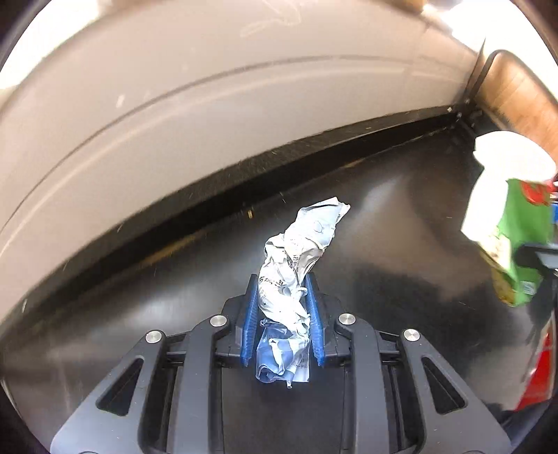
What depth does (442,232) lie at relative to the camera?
0.18 m

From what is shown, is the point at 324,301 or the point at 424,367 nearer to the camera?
the point at 424,367

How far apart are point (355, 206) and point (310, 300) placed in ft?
0.39

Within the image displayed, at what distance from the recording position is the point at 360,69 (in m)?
0.13

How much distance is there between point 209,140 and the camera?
129 mm

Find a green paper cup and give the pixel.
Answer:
(513, 241)

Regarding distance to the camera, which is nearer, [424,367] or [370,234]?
[424,367]

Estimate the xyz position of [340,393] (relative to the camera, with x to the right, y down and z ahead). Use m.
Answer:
(0.046, 0.125, 0.120)

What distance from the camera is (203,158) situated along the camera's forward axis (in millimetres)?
139

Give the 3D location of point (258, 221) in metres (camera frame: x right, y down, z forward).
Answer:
(-0.017, -0.005, 0.180)

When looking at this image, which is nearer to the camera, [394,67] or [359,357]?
[359,357]

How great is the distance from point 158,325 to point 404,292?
0.21 metres

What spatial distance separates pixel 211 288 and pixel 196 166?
0.09 meters

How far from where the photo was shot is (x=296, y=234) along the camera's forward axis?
0.403ft

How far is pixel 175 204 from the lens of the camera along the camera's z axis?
143mm

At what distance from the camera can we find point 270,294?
105mm

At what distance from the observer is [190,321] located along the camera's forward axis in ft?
0.47

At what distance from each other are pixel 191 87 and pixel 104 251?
0.14m
